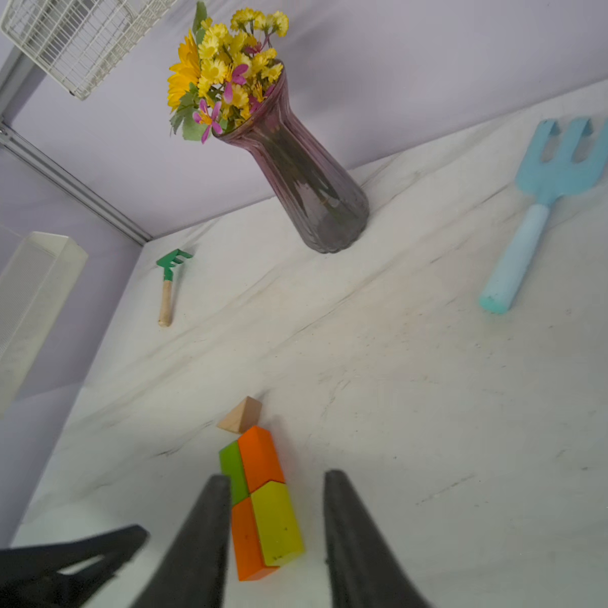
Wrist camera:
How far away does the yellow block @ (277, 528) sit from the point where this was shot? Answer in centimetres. 32 cm.
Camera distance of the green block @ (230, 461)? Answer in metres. 0.39 m.
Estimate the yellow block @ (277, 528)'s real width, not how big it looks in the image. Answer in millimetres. 38 mm.
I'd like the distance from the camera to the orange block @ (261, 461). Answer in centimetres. 36 cm.
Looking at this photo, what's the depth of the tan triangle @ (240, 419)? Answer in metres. 0.41 m.
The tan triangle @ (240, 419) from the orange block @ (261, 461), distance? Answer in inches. 2 in.
